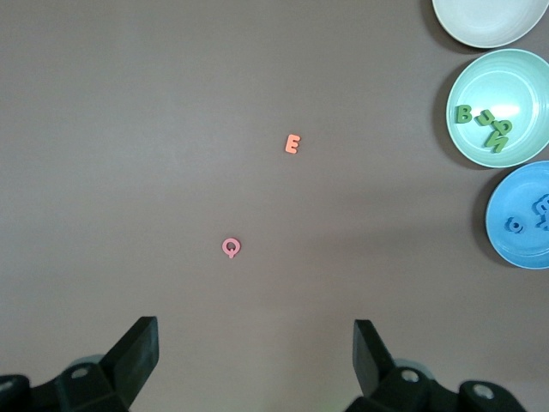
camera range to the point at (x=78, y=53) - 0.588 m.
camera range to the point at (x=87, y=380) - 0.101 m.
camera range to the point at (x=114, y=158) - 0.614 m.
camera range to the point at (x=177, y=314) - 0.657 m.
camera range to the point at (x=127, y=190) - 0.622 m.
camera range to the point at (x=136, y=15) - 0.577 m.
